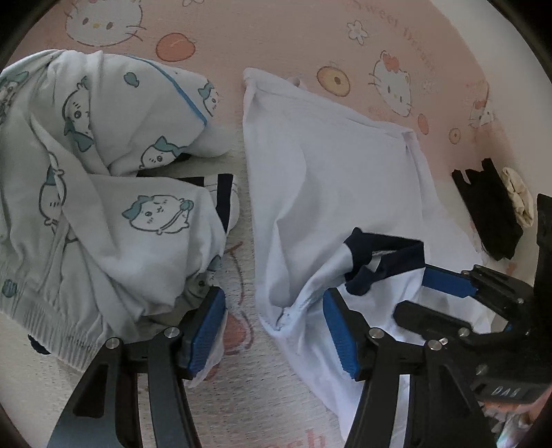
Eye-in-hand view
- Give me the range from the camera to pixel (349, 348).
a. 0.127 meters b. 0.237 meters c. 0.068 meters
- c.
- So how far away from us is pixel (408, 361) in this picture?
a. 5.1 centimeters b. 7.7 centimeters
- a.
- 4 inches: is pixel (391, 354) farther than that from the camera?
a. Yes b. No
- b.
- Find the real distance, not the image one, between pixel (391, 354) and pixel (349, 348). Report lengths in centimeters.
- 1.7 centimeters
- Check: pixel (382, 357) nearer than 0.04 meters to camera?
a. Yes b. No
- b.
